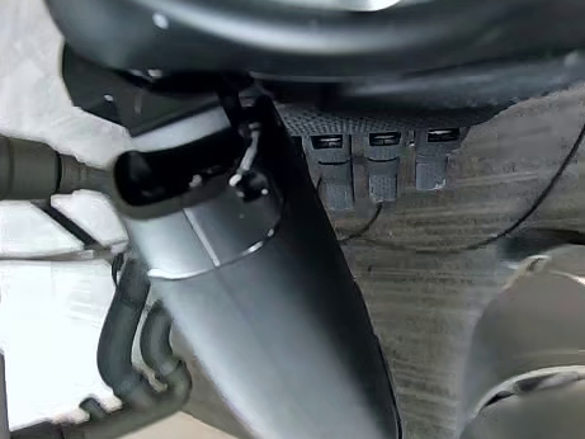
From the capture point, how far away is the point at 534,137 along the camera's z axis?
53.8cm

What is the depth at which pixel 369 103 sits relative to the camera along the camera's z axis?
73mm

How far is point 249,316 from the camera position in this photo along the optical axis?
2.83 inches

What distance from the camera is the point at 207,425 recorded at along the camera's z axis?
0.99 meters

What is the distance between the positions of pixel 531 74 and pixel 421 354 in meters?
0.68

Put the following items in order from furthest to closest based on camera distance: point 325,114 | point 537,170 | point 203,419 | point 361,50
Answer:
point 203,419, point 537,170, point 325,114, point 361,50

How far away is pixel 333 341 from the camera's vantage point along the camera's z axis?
80mm

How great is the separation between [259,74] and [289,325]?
0.05m

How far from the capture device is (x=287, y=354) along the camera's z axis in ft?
0.26

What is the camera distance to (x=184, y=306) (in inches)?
2.83

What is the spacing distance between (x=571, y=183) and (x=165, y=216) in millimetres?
620

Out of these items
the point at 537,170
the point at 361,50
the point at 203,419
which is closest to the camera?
the point at 361,50

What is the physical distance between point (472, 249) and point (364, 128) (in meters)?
0.59

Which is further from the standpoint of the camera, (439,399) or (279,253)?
(439,399)

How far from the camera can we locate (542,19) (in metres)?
0.05

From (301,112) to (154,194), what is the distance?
0.03 meters

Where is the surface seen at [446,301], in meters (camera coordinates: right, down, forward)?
(0.262, 0.140, 0.626)

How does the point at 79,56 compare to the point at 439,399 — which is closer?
the point at 79,56

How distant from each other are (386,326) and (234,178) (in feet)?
2.26

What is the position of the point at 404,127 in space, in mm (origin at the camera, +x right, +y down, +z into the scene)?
(25, -20, 83)

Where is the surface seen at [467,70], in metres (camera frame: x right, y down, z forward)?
(0.029, -0.024, 0.061)

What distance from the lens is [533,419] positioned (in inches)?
6.90
